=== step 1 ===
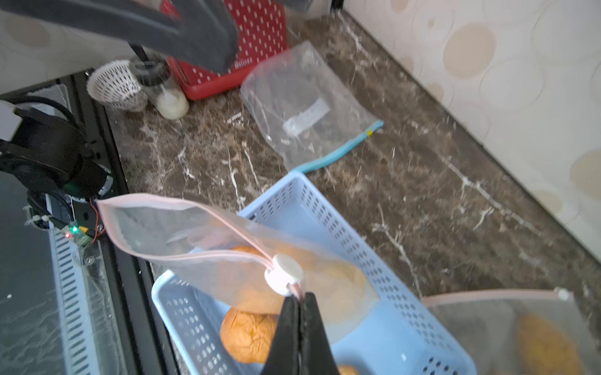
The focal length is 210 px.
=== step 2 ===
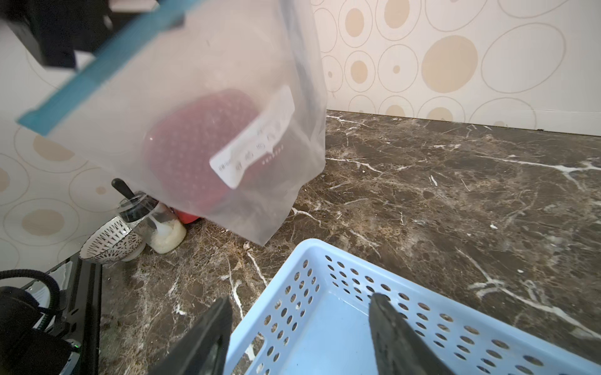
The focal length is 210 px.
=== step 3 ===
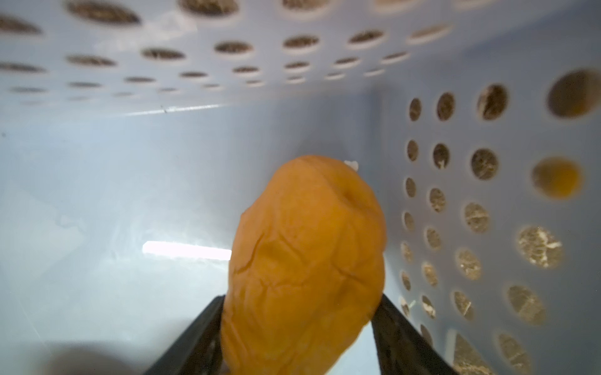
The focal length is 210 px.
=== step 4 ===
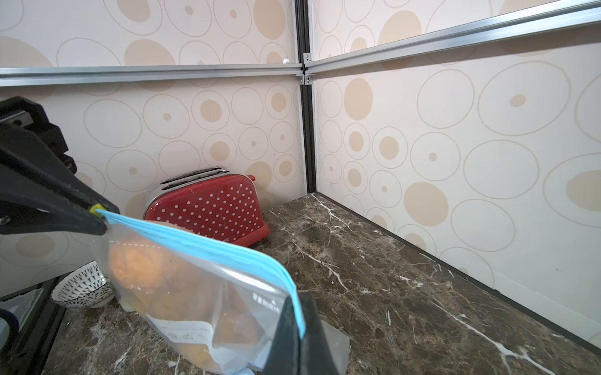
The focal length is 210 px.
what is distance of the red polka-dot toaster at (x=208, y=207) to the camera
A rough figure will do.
47 cm.
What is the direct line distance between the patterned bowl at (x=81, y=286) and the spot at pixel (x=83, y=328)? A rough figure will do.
approx 9 cm
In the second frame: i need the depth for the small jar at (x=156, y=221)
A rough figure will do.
The camera is 38 cm from the small jar at (x=156, y=221).
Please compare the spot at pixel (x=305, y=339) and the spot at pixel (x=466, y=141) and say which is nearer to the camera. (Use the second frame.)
Closer: the spot at pixel (x=305, y=339)
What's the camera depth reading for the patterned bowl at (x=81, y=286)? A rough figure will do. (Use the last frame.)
Close to 45 cm.
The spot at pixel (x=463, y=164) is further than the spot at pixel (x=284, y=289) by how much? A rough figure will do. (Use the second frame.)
16 cm.
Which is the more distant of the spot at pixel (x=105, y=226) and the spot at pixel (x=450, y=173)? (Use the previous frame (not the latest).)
The spot at pixel (x=105, y=226) lies farther out.
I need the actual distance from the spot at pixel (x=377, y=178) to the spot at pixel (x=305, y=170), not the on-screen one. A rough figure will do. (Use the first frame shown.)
Around 16 cm, point to point.
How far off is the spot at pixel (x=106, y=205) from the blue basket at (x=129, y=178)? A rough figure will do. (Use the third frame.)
About 2 cm, straight-line.
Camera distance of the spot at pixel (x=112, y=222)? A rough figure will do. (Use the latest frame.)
It's about 15 cm away.
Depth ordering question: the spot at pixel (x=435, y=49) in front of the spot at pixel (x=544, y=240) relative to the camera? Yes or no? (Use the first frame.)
No.
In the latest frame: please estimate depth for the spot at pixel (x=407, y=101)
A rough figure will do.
Around 48 cm.
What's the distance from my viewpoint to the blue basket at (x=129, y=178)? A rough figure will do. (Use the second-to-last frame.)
10 cm or so.
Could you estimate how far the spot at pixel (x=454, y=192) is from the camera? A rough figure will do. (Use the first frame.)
Roughly 44 cm from the viewpoint.
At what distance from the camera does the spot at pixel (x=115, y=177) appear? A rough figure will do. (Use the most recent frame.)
It's about 53 cm away.
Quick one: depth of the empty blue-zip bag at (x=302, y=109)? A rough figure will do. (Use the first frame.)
About 50 cm from the camera.
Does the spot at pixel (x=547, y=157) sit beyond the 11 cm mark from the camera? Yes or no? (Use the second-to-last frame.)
No.
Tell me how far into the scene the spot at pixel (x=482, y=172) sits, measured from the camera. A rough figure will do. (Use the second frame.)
Roughly 33 cm.
